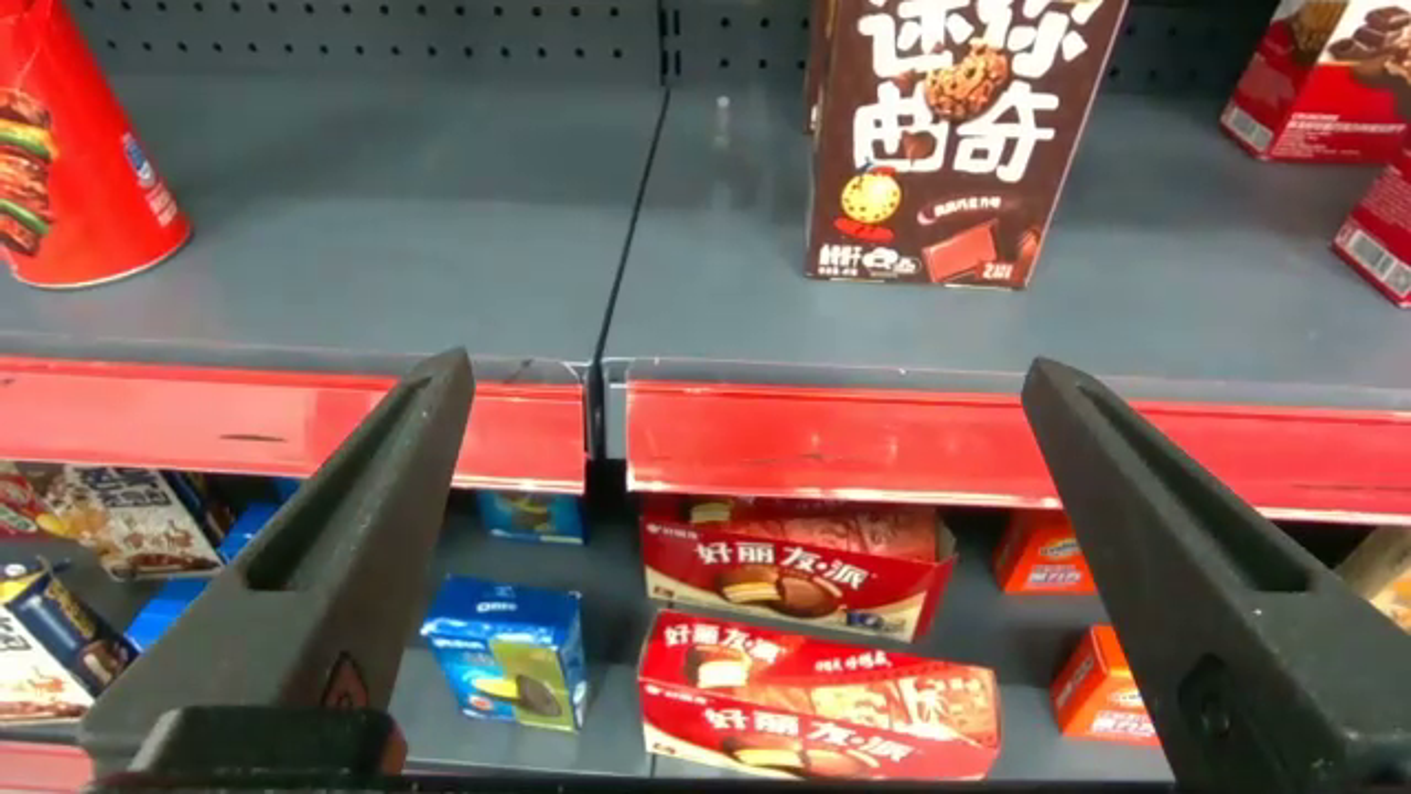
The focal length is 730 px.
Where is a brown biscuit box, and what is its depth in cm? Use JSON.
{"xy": [962, 78], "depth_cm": 24.6}
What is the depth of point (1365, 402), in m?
0.247
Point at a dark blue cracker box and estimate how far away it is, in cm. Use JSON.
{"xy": [501, 629], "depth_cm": 50.2}
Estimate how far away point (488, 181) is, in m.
0.382
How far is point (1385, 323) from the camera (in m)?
0.277
